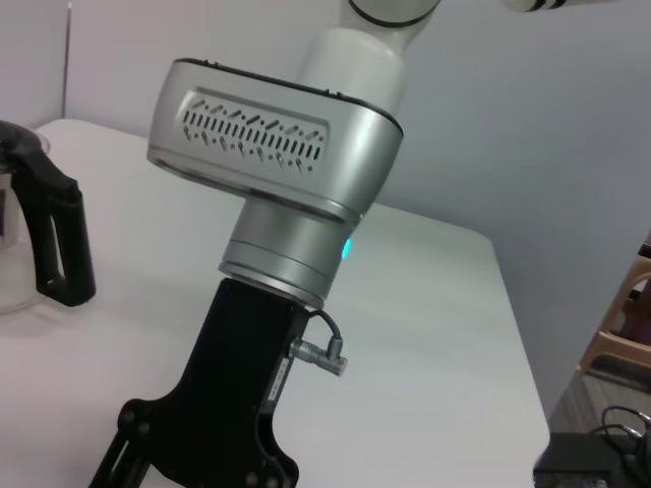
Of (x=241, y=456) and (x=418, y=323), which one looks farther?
(x=418, y=323)

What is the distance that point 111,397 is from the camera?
40.4 cm

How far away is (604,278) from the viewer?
2.998ft

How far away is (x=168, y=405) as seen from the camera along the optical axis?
28.3 centimetres

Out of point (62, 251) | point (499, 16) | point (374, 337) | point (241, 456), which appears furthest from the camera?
point (499, 16)

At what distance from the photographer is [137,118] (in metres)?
0.83

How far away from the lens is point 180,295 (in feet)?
1.73

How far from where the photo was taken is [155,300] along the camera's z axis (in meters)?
0.51

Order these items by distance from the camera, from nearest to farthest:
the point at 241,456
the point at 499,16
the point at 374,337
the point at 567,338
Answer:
the point at 241,456, the point at 374,337, the point at 499,16, the point at 567,338

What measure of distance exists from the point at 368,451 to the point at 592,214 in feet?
1.95

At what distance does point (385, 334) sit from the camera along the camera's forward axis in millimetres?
554

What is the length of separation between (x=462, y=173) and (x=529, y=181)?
0.09 meters

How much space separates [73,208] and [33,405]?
127mm

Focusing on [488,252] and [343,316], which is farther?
[488,252]

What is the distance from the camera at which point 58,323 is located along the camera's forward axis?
1.504 feet

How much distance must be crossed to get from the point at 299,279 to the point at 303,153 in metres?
0.06

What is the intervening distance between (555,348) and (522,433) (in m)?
0.54

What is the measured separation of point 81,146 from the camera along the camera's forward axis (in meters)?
0.76

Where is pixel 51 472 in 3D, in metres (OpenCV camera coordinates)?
(-0.147, 0.123, 0.343)

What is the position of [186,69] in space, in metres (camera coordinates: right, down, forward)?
(-0.059, -0.080, 0.278)

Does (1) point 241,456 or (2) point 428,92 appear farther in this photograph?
(2) point 428,92

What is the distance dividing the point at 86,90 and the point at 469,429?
2.092 ft

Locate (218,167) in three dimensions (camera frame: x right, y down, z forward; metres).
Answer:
(-0.044, -0.035, 0.267)
